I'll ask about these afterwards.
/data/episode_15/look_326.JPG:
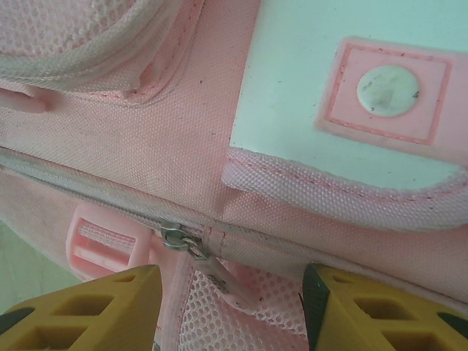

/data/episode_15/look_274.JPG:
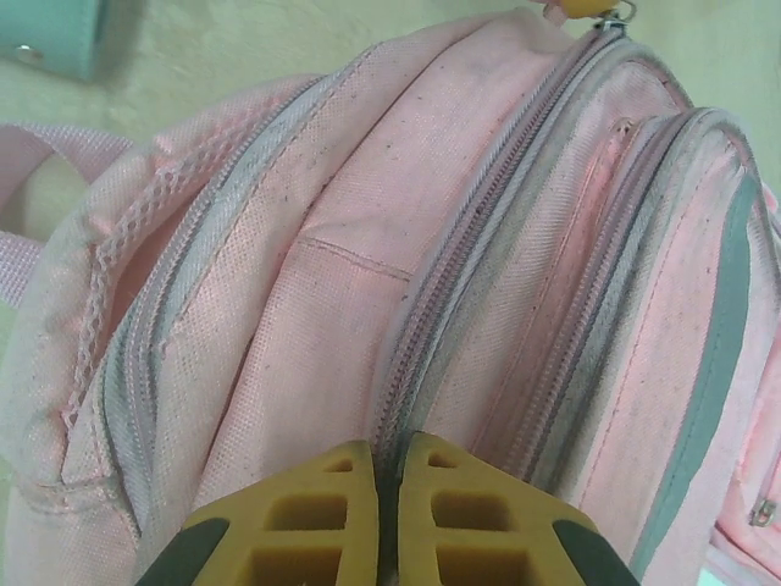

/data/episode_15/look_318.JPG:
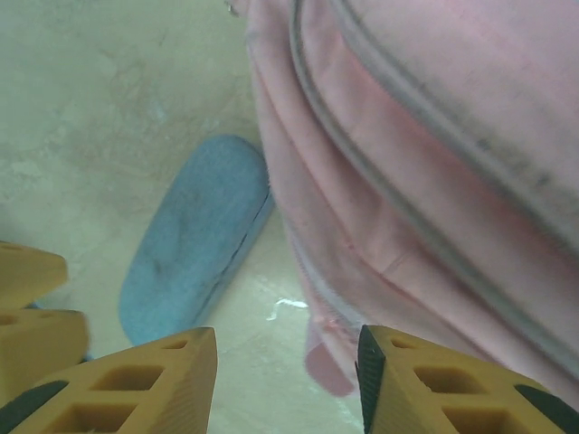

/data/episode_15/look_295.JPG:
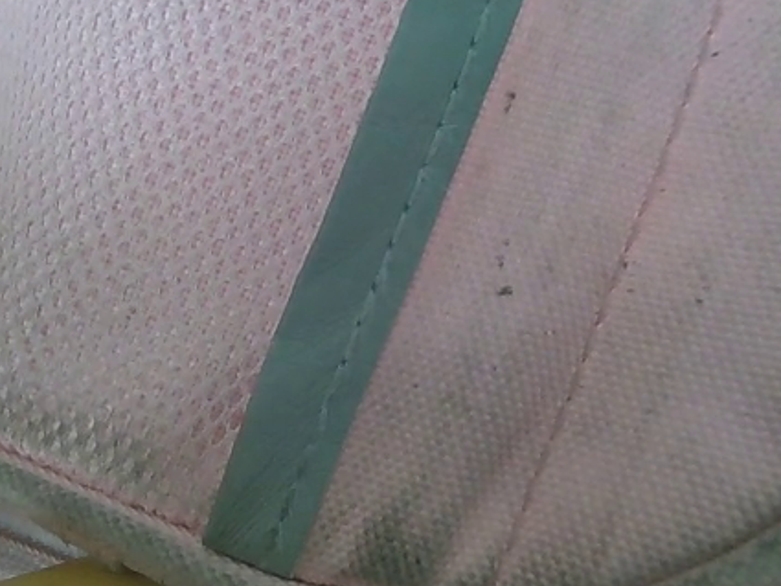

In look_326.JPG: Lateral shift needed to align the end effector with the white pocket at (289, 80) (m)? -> 0.014 to the right
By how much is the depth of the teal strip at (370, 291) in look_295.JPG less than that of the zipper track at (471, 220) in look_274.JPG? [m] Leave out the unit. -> 0.028
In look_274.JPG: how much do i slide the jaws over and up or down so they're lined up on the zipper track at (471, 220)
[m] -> 0.014 to the right / 0.045 up
